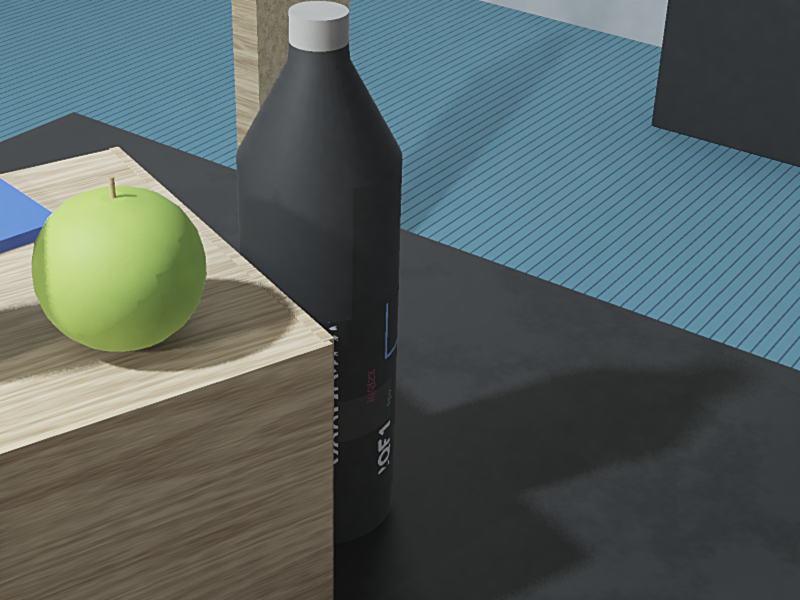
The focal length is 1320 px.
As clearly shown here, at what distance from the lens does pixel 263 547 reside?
66.7 cm

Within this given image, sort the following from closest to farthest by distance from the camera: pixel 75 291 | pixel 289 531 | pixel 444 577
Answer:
pixel 75 291, pixel 289 531, pixel 444 577

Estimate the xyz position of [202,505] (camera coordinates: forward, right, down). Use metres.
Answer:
(0.631, -0.094, 0.098)

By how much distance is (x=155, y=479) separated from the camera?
1.990ft

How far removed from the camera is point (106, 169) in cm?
78.8

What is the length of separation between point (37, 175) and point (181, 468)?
0.252 metres

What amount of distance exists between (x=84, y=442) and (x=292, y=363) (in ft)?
0.341

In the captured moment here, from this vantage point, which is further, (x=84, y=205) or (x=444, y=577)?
(x=444, y=577)

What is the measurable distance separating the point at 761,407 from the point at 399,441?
0.836 feet

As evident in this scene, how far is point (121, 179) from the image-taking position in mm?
777

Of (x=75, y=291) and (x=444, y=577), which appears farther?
(x=444, y=577)

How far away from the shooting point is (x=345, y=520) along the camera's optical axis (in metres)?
0.776

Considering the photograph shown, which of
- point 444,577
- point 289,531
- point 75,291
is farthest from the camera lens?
point 444,577

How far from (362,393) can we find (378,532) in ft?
0.345

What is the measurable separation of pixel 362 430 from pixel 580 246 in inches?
84.86

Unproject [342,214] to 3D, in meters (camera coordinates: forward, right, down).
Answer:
(0.671, -0.029, -0.043)

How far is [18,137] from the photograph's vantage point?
1.265 meters

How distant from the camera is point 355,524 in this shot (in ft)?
2.562

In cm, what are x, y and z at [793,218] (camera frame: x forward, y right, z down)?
(299.6, 89.2, -18.5)

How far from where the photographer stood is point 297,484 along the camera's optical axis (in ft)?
2.168

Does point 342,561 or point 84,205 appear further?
point 342,561

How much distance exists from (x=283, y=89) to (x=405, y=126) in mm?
2739

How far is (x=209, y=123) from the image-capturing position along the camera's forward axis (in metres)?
3.367
